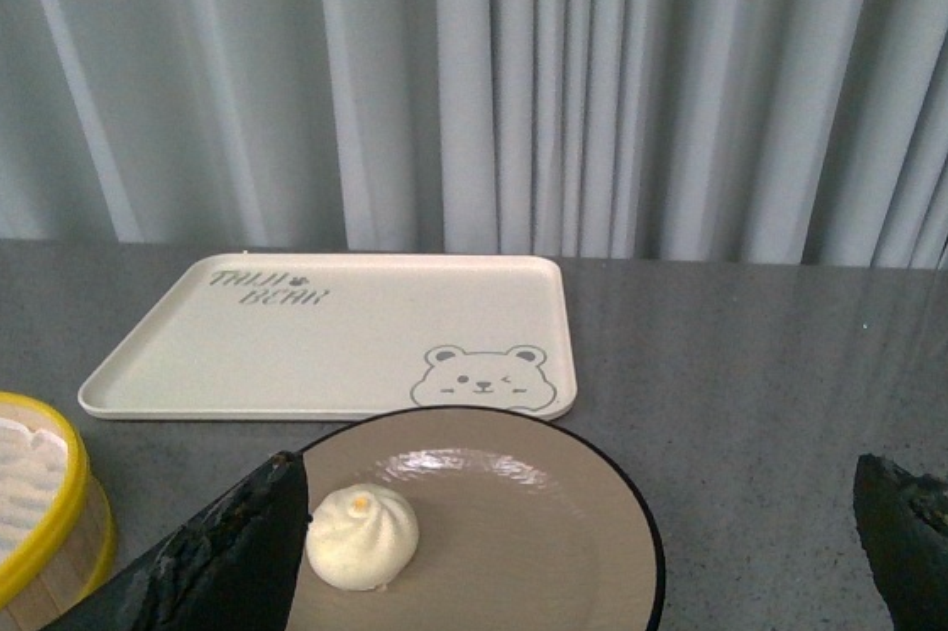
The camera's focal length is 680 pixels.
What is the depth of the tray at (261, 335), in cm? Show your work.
Real size: about 37.8 cm
Edge pixels: (127, 336), (567, 336)
Size in pixels = 567 - 127 = 440 px
Depth = focal length * real size / size in pixels = 680 * 37.8 / 440 = 58.4 cm
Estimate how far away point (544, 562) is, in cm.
36.0
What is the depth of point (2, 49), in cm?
67.5
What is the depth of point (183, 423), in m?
0.490
